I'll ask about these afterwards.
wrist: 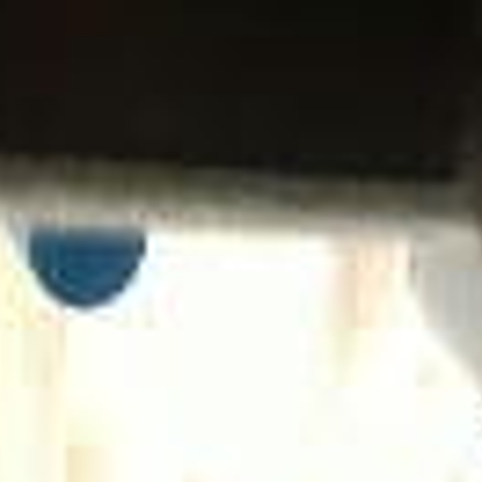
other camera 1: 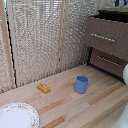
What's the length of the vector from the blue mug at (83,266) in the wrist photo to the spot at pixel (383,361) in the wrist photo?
around 29 centimeters

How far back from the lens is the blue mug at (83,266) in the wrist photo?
around 59 centimeters

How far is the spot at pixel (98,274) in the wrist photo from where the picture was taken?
around 58 centimeters

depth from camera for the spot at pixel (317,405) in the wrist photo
around 77 centimeters

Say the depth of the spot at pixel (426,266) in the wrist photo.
around 72 centimeters

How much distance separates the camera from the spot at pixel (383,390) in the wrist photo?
around 78 centimeters

